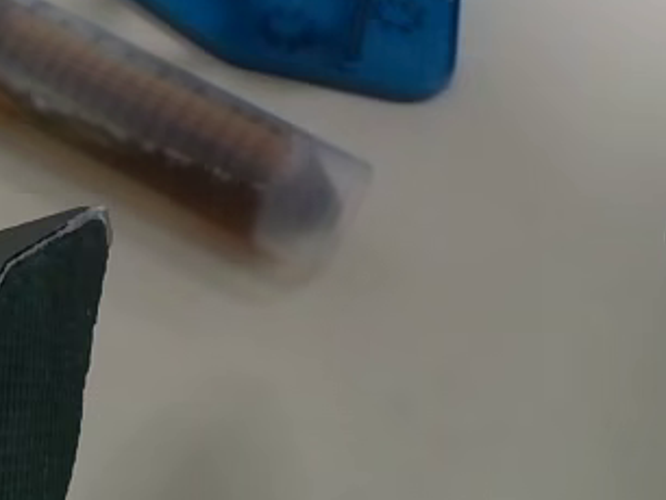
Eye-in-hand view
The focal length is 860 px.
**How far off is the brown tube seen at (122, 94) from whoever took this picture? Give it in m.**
0.191 m

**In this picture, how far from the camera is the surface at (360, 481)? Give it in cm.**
16.3 cm

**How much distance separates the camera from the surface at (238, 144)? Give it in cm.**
18.6 cm

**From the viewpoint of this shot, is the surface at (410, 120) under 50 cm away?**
yes

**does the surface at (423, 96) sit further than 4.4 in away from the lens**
yes

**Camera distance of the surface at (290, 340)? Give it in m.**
0.181 m

